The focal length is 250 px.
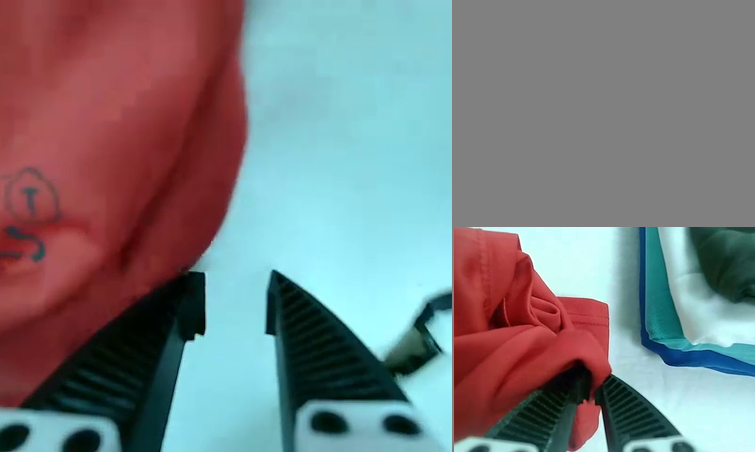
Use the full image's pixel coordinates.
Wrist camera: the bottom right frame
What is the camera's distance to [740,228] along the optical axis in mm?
118

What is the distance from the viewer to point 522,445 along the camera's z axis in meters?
0.07

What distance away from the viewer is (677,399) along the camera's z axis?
0.571ft

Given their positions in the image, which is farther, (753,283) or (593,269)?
(593,269)

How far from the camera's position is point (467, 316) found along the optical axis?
0.12 metres

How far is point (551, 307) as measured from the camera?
153 mm

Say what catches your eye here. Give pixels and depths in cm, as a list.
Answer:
- blue shirt (696, 361): 15.2 cm
- dark green shirt (730, 255): 11.0 cm
- white shirt (713, 315): 11.8 cm
- teal shirt (658, 298): 14.6 cm

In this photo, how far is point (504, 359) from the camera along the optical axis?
0.12 m

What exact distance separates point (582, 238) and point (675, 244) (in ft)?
0.26

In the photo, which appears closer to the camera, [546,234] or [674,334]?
[674,334]

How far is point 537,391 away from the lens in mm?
106

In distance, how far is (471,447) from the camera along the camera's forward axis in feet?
0.23

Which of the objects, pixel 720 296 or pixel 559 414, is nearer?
pixel 559 414

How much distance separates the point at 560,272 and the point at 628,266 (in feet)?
0.17

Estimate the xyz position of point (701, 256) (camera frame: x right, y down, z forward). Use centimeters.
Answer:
(5.0, -4.3, 12.8)

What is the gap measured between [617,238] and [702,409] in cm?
14.0

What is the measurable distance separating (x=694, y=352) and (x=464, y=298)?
130 mm

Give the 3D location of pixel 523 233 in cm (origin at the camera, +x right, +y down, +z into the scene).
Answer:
(-6.1, -8.0, 18.5)
